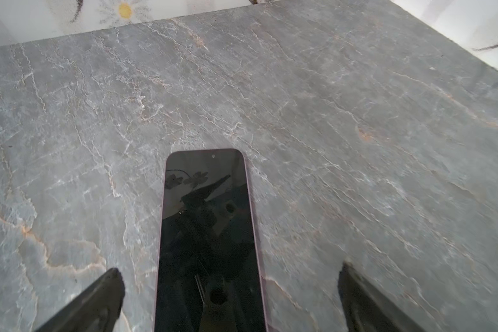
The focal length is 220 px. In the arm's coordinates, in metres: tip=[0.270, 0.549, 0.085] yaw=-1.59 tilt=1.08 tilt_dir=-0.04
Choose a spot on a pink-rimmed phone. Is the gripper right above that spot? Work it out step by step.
Pink-rimmed phone: at (209, 255)
Spot straight below the gripper: (222, 295)
Gap right in the picture ≈ -0.009 m
Gap up in the picture ≈ 0.024 m
Picture right, in the arm's axes = (cos(yaw), sin(yaw)) = (cos(-1.59), sin(-1.59)) = (-0.019, -1.000)
Picture up, in the arm's axes = (-sin(yaw), cos(yaw)) = (1.000, -0.019)
Move = gap right * picture right + gap up * picture up = -0.009 * (-0.019, -1.000) + 0.024 * (1.000, -0.019) = (0.024, 0.009) m
Target = tip + move = (0.270, 0.549) + (0.024, 0.009) = (0.294, 0.558) m
Distance to move = sqrt(0.024^2 + 0.009^2) = 0.026 m
Lined up (within 0.02 m)? 0.026 >= 0.02, so no
